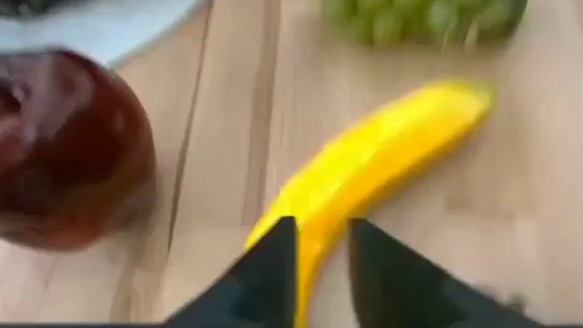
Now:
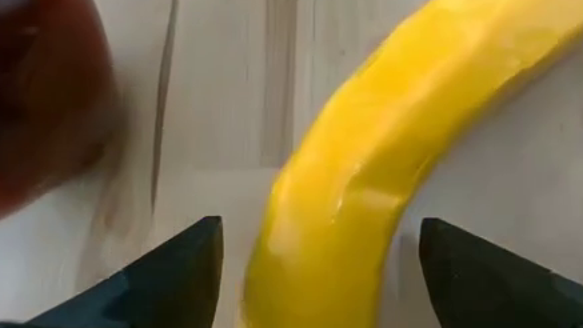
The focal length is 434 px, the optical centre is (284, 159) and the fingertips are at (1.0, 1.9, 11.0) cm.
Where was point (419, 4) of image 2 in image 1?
[343, 130]
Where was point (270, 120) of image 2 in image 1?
[249, 196]
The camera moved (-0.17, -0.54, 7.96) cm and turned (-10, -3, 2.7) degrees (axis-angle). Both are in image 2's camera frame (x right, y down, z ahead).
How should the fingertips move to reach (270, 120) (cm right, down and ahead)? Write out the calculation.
Match in image 1: (249, 196)
Lens distortion: small
With the camera's turn undone = (249, 196) rotated by (10, 3, -2.7) degrees = (272, 121)
Parallax in x = 272 − 270 = 2 px, too small to triangulate
Estimated depth ≈ 14.0 cm
Right of the camera = (x − centre x) × depth ÷ focal length = (270 − 284) × 14.0 ÷ 434 = -0.5 cm
Down from the camera = (y − centre y) × depth ÷ focal length = (120 − 159) × 14.0 ÷ 434 = -1.3 cm
From the fingertips = (right, down, depth) − fingertips = (-0.5, -1.3, 14.0) − (1.0, 1.9, 11.0) = (-1.5, -3.2, 3.0) cm
If I closed now, would that point be between the fingertips? no
